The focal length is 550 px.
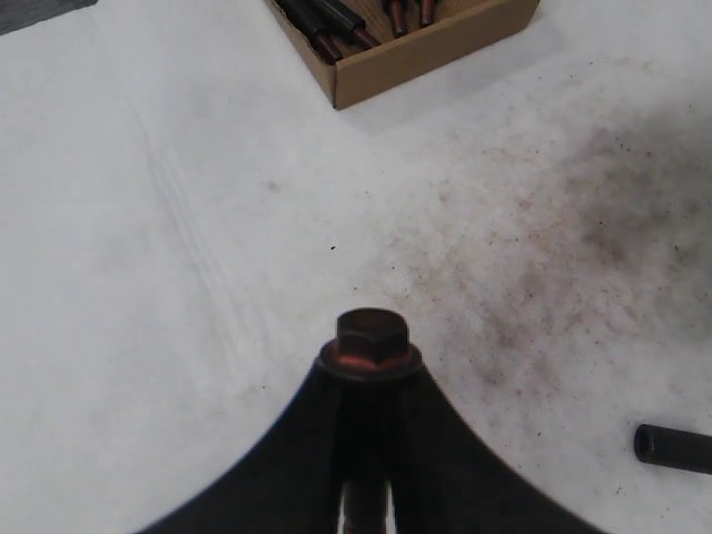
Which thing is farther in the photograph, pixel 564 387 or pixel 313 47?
pixel 313 47

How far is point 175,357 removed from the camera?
0.933 ft

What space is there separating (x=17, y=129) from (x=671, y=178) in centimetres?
39.9

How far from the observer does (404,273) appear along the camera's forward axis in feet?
1.003

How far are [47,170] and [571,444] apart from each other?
12.84 inches

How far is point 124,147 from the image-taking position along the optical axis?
337 mm

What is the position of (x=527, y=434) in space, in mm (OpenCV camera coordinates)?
(84, 94, 271)

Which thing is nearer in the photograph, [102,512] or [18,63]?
[102,512]

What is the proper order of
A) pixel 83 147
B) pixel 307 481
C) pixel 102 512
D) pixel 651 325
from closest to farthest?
pixel 307 481 → pixel 102 512 → pixel 651 325 → pixel 83 147

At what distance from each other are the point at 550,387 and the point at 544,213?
0.331 feet

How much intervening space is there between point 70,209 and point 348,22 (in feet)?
0.676

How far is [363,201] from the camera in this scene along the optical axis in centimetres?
32.4

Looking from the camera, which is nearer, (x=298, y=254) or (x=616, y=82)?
(x=298, y=254)

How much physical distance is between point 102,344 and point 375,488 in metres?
0.224

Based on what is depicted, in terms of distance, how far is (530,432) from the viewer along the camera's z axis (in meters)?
0.272

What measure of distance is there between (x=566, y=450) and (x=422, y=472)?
225mm

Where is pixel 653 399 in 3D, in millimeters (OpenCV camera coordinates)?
(149, 79, 279)

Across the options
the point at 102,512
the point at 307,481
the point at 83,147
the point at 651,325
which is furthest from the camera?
the point at 83,147

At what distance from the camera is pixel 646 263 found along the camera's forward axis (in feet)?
1.018

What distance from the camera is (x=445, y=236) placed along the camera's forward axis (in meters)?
0.315

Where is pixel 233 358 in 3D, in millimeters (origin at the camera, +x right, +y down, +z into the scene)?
(-64, 60, 284)

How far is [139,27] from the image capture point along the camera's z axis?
1.234ft

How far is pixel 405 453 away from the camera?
0.088 metres
